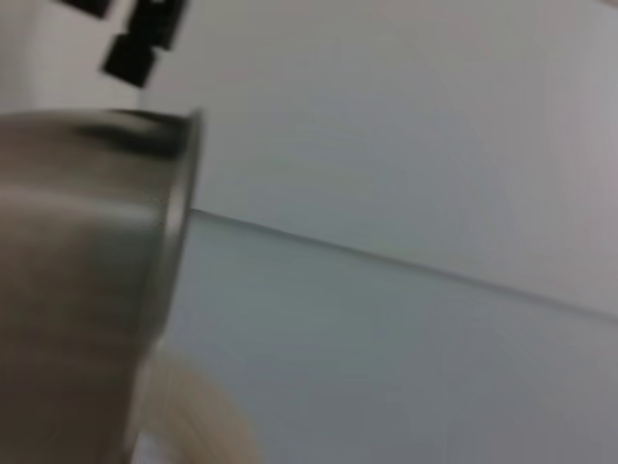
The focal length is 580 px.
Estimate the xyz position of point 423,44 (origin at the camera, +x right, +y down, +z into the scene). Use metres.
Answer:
(0.125, -0.218, 0.681)

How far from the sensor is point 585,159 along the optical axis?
0.75 meters

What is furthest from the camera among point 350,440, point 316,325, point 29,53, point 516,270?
point 516,270

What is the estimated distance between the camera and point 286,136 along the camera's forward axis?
2.472 feet

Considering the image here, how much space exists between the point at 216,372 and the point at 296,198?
0.887 feet

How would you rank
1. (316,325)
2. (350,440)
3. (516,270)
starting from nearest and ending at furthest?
(350,440) < (316,325) < (516,270)

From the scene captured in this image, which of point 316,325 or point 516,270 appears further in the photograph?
point 516,270

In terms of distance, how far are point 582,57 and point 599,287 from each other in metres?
0.35

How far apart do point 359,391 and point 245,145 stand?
34.0 centimetres

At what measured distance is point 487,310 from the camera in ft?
2.75

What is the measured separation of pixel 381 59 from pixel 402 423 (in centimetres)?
42.0

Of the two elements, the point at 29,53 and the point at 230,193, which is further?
the point at 230,193

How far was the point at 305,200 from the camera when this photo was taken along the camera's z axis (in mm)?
805

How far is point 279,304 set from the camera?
0.74m

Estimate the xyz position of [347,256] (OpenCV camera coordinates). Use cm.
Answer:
(4.6, 3.4, 84.7)

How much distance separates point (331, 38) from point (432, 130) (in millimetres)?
170

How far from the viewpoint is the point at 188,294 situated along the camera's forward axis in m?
0.72

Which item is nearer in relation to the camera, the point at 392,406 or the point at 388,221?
the point at 392,406

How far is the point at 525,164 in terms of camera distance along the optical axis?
758 millimetres

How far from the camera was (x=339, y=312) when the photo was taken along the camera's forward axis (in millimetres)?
759

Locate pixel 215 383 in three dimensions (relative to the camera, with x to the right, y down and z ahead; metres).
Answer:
(-0.107, 0.161, 0.632)

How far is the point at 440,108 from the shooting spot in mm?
722

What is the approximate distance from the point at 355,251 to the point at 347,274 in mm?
45
